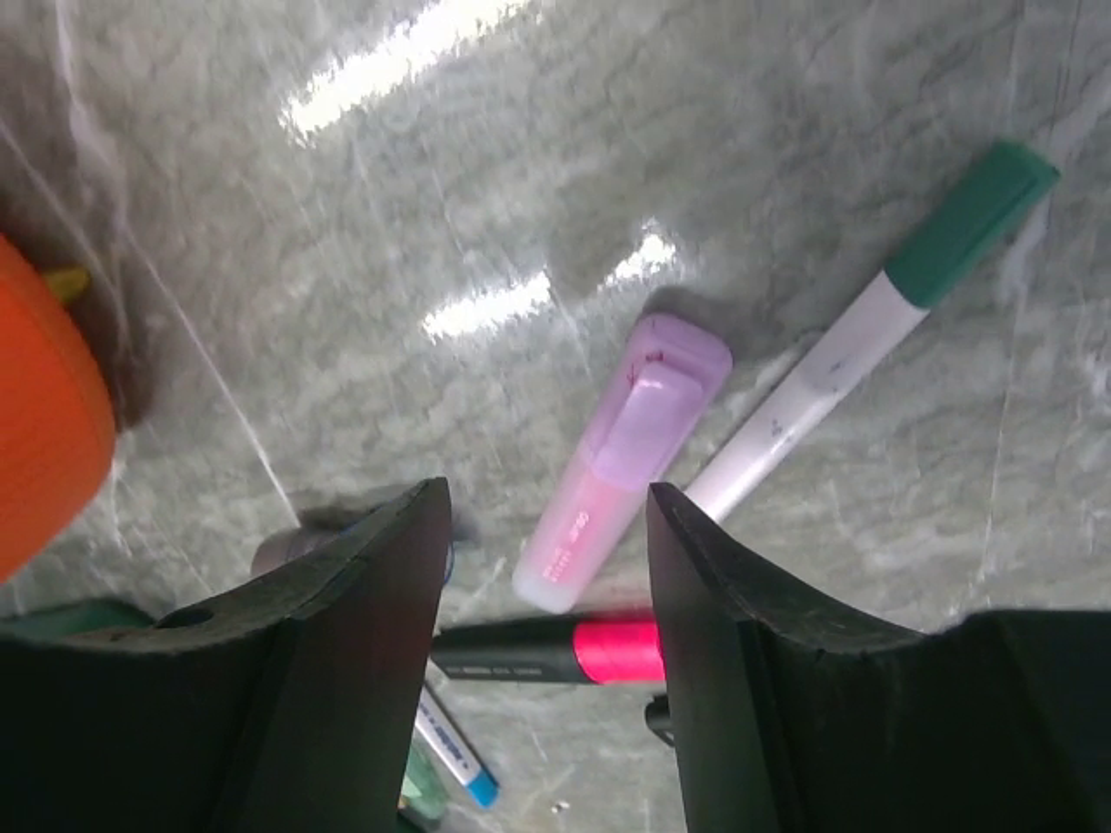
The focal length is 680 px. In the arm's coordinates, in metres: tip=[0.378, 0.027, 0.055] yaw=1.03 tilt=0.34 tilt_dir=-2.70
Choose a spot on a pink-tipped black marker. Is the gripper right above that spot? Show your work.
Pink-tipped black marker: at (552, 649)
Going straight down, the gripper lands at: (594, 387)
Gap right in the picture ≈ -0.009 m
Gap up in the picture ≈ -0.111 m
Picture right, in the arm's axes = (cos(yaw), sin(yaw)) = (cos(1.03), sin(1.03)) = (0.515, 0.857)
Picture up, in the arm's axes = (-sin(yaw), cos(yaw)) = (-0.857, 0.515)
Move = gap right × picture right + gap up × picture up = -0.009 × (0.515, 0.857) + (-0.111) × (-0.857, 0.515) = (0.090, -0.065) m
Goal = tip + move = (0.378, 0.027) + (0.090, -0.065) = (0.468, -0.038) m
Length of the move = √(0.090² + (-0.065)²) = 0.111 m
Lined up (within 0.02 m)? 0.111 ≥ 0.02, so no
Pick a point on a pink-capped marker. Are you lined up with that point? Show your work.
Pink-capped marker: at (672, 368)
Going straight down, the gripper lands at: (594, 387)
Gap right in the picture ≈ 0.022 m
Gap up in the picture ≈ 0.021 m
Picture right, in the arm's axes = (cos(yaw), sin(yaw)) = (cos(1.03), sin(1.03)) = (0.515, 0.857)
Picture up, in the arm's axes = (-sin(yaw), cos(yaw)) = (-0.857, 0.515)
Move = gap right × picture right + gap up × picture up = 0.022 × (0.515, 0.857) + 0.021 × (-0.857, 0.515) = (-0.007, 0.030) m
Goal = tip + move = (0.378, 0.027) + (-0.007, 0.030) = (0.371, 0.057) m
Length of the move = √((-0.007)² + 0.030²) = 0.031 m
Lined up (within 0.02 m)? 0.031 ≥ 0.02, so no
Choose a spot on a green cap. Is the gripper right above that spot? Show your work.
Green cap: at (985, 207)
Going straight down, the gripper lands at: (594, 387)
Gap right in the picture ≈ 0.073 m
Gap up in the picture ≈ 0.061 m
Picture right, in the arm's axes = (cos(yaw), sin(yaw)) = (cos(1.03), sin(1.03)) = (0.515, 0.857)
Picture up, in the arm's axes = (-sin(yaw), cos(yaw)) = (-0.857, 0.515)
Move = gap right × picture right + gap up × picture up = 0.073 × (0.515, 0.857) + 0.061 × (-0.857, 0.515) = (-0.015, 0.094) m
Goal = tip + move = (0.378, 0.027) + (-0.015, 0.094) = (0.363, 0.121) m
Length of the move = √((-0.015)² + 0.094²) = 0.095 m
Lined up (within 0.02 m)? 0.095 ≥ 0.02, so no
